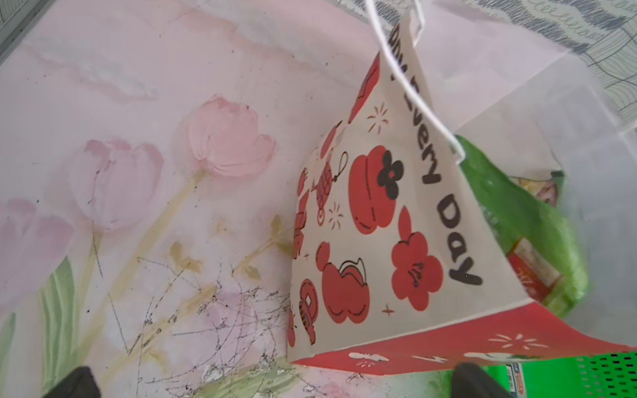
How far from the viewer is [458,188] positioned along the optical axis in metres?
0.184

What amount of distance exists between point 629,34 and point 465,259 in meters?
0.714

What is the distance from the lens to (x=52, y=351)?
11.06 inches

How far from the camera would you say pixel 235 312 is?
36.3 centimetres

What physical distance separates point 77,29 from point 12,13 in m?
0.104

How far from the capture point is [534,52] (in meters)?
0.289

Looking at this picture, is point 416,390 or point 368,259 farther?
point 416,390

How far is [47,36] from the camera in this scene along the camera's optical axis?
37.1cm

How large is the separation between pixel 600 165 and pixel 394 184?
16.1cm

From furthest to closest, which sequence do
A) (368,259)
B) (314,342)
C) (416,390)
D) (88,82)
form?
1. (416,390)
2. (88,82)
3. (314,342)
4. (368,259)

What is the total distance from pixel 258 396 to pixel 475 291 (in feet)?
0.806

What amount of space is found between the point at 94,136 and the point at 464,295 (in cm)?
36.3

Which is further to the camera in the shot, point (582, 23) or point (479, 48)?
point (582, 23)

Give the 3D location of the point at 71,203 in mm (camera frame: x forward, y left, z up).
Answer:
(325, 236, -4)

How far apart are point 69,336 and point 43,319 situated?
0.082ft

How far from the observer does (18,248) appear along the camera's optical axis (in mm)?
292

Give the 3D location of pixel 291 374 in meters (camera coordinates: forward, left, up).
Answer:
(0.368, 0.029, -0.159)

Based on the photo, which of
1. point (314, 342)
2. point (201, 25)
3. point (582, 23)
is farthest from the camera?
point (582, 23)

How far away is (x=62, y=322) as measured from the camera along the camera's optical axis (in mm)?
291

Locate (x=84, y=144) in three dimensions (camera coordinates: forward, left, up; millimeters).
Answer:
(349, 241, 52)

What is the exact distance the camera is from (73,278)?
1.001ft

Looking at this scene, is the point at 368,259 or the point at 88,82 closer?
the point at 368,259

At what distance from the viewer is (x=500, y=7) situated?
65.0 cm
